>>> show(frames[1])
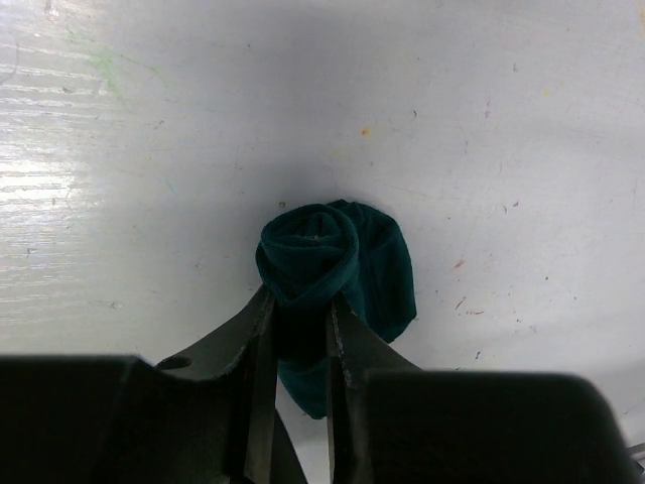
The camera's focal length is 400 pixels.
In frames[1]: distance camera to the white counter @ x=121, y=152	5.1 inches
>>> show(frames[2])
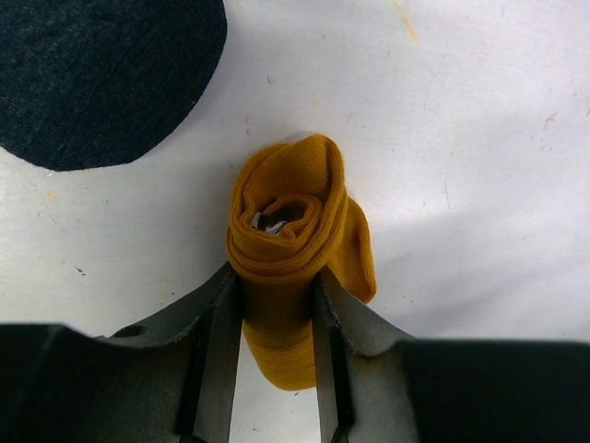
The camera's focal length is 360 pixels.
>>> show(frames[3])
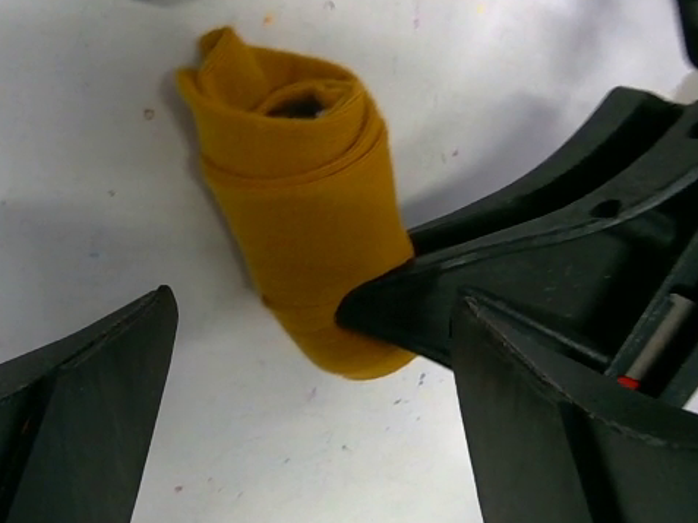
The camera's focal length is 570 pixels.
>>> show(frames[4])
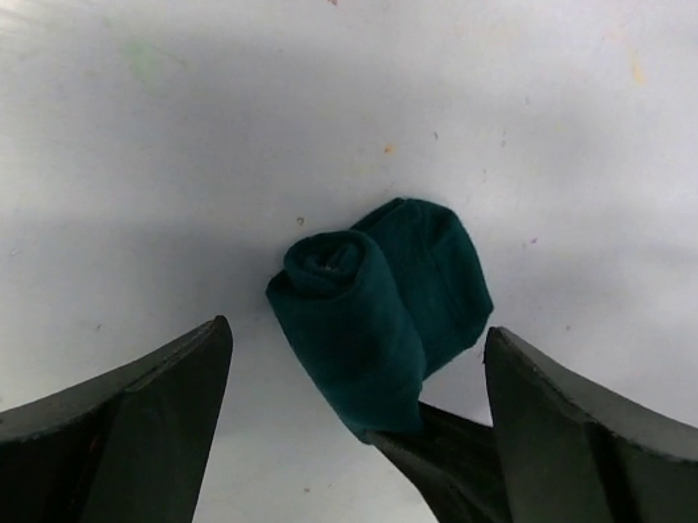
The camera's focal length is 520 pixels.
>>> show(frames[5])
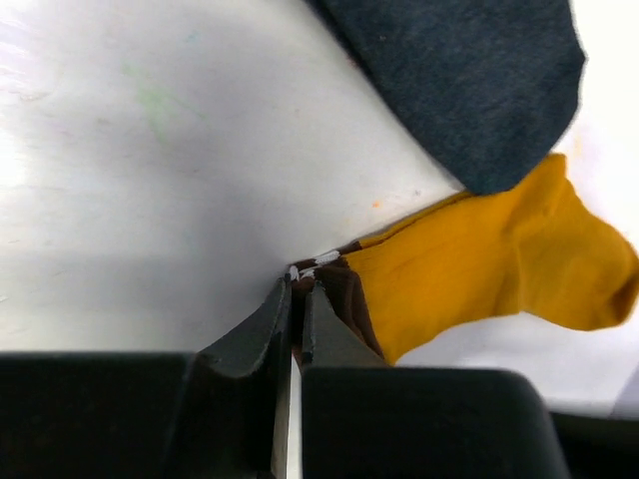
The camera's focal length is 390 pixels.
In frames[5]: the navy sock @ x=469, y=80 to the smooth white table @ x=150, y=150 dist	4.7 inches
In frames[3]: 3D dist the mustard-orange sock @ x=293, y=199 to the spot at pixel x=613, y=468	3.7 inches
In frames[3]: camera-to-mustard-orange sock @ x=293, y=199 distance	5.5 inches
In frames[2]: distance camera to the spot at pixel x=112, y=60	4.0 inches
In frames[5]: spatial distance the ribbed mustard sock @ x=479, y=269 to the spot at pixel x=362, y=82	4.8 inches
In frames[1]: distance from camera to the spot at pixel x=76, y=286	5.7 inches
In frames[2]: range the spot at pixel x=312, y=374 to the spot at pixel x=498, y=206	6.8 inches
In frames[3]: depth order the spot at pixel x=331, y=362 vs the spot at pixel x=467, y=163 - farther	The spot at pixel x=467, y=163
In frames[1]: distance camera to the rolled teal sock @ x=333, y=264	5.5 inches
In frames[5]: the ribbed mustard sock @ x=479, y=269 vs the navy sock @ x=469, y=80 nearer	The navy sock
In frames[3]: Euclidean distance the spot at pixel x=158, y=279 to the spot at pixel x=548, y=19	7.4 inches
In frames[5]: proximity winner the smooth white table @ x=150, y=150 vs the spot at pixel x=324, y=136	The smooth white table @ x=150, y=150
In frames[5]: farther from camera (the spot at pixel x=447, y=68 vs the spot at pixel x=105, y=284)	The spot at pixel x=447, y=68
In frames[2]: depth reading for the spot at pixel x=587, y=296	15.7 inches
